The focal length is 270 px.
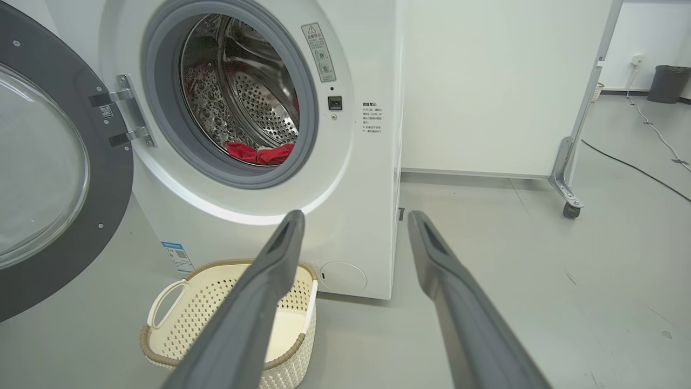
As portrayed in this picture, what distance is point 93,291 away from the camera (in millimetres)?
723

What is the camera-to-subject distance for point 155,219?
61.8cm

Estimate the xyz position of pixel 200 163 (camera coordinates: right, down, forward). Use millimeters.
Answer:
(-289, -96, 532)

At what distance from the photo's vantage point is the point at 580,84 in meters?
0.787

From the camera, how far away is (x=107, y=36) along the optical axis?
425 millimetres

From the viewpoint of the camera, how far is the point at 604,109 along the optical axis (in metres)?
1.901

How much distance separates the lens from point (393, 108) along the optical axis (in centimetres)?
38.7

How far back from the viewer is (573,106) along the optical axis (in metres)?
0.826

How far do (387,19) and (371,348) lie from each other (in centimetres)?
57.4

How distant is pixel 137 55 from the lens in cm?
43.9

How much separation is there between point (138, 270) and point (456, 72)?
117.0 centimetres

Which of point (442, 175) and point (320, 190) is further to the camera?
point (442, 175)

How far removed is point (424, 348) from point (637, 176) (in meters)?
1.294

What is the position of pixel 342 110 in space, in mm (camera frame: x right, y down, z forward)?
(-3, -159, 418)

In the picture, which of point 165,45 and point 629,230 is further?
point 629,230

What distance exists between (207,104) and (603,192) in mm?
1443

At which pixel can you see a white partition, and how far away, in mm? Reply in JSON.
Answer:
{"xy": [486, 81], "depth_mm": 844}
